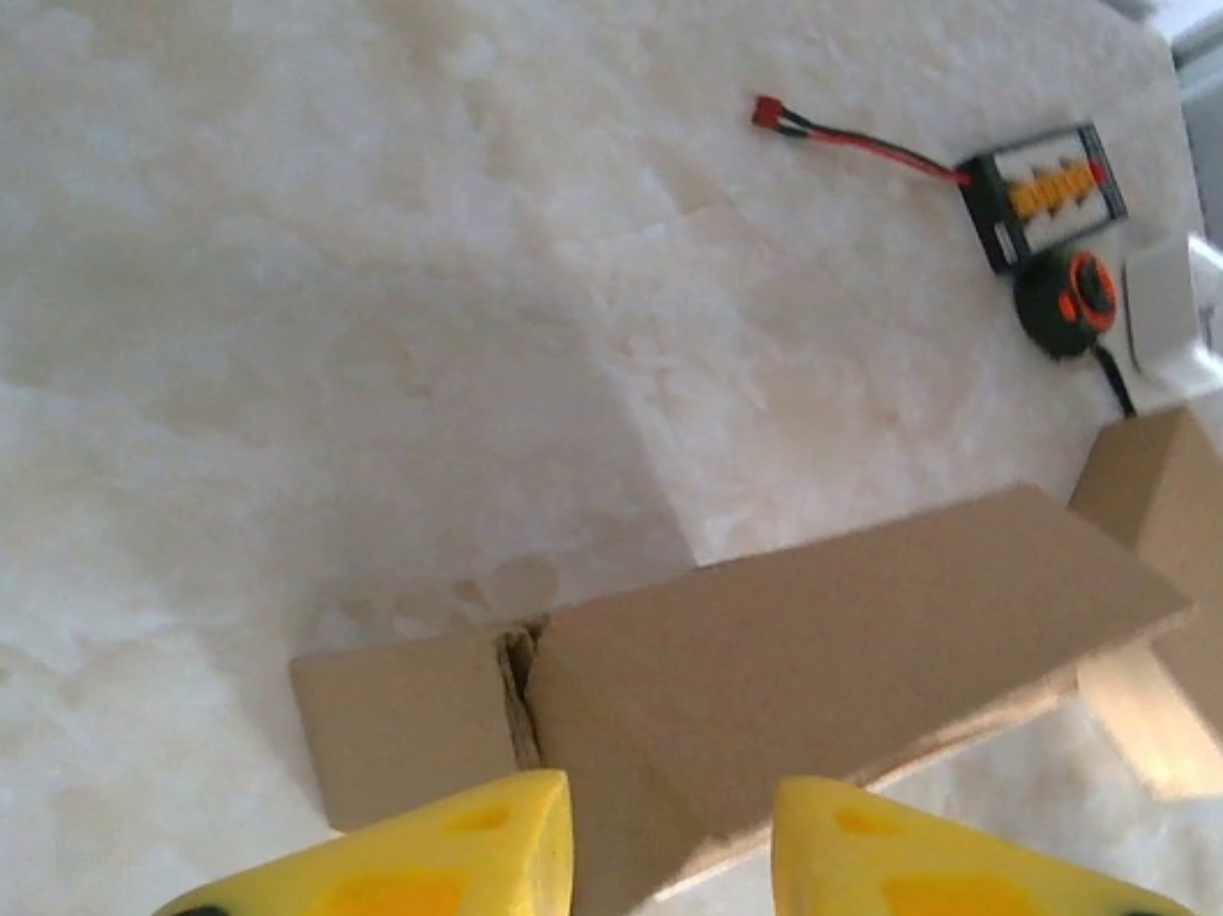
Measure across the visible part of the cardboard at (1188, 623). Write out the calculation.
Real size ≈ 21.1 cm
Edges: (1178, 409), (1197, 794)
Size in pixels = √((1197 - 1178)² + (794 - 409)²) = 385 px
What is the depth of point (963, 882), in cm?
7.1
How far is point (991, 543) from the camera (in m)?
0.205
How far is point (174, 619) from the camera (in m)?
0.254
